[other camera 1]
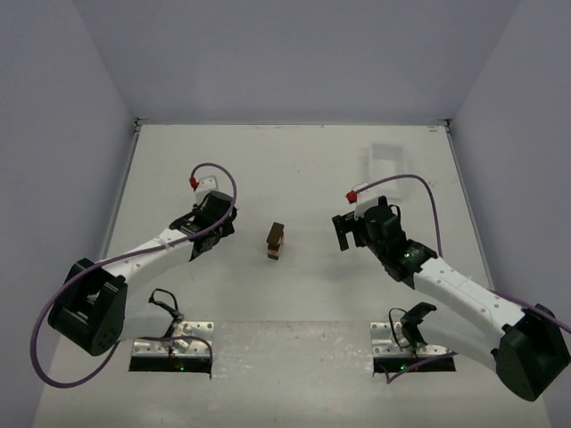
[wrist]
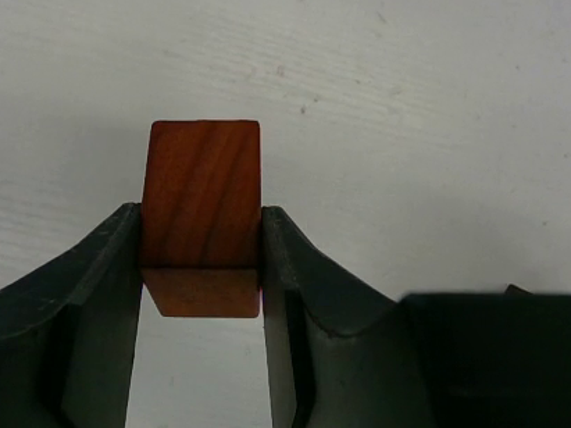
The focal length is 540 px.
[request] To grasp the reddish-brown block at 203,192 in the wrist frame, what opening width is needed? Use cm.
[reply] 2.9 centimetres.
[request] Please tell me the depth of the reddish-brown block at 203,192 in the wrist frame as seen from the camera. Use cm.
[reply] 13.5 centimetres.
